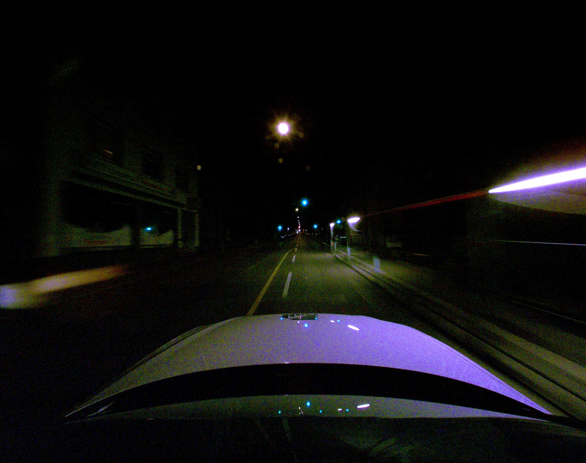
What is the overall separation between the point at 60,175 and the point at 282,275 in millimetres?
8344

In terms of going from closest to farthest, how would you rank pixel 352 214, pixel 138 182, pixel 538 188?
pixel 138 182, pixel 538 188, pixel 352 214

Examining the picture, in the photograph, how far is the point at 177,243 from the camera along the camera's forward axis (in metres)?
14.4

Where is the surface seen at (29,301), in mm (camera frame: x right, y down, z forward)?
(-6626, 1743, 5420)

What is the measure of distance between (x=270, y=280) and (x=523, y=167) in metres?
29.2

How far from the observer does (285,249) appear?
1981cm

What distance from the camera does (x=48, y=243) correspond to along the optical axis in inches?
278

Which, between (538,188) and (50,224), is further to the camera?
(538,188)

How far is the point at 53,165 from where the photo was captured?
7.28 metres

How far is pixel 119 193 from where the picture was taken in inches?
391

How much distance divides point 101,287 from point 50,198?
3.38 metres

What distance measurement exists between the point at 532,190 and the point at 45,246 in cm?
2740

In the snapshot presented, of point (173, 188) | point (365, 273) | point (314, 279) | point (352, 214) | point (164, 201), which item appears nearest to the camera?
point (314, 279)

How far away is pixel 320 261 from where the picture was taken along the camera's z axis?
11189 millimetres

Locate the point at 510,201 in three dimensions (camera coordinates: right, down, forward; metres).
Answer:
(16.07, -2.12, 16.48)

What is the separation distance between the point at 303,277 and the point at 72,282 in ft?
26.0

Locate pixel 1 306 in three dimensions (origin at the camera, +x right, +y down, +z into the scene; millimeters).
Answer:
(-6884, 1758, 5103)

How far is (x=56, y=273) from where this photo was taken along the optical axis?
723 cm

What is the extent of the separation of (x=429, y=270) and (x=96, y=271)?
1261 centimetres

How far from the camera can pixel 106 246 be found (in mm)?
9316

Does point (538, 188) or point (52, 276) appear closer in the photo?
point (52, 276)

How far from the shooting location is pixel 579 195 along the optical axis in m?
16.2

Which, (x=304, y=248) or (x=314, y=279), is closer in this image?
(x=314, y=279)
